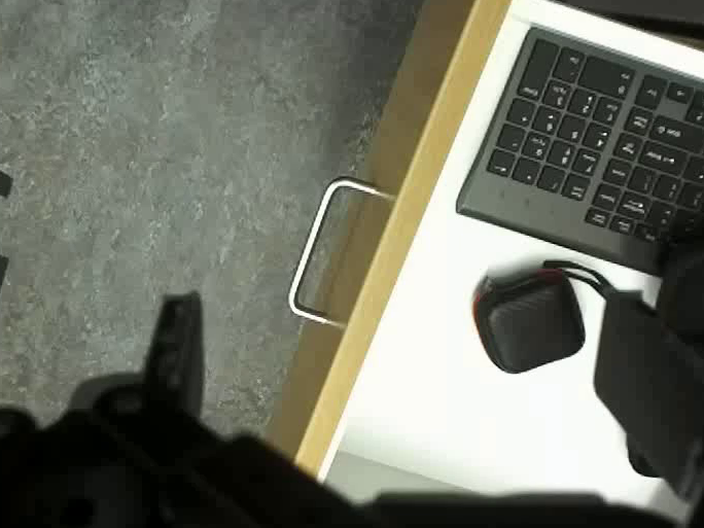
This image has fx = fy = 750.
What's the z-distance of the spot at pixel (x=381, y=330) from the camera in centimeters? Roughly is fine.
60 cm
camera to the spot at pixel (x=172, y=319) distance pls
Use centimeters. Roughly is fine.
14 cm
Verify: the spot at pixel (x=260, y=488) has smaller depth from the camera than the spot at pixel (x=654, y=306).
Yes
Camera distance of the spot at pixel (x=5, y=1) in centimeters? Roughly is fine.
116 cm
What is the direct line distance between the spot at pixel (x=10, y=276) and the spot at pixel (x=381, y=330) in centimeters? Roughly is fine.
97 cm
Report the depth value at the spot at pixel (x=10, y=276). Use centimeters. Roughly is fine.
133 cm
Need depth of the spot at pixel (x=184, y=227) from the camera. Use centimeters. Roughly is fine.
132 cm
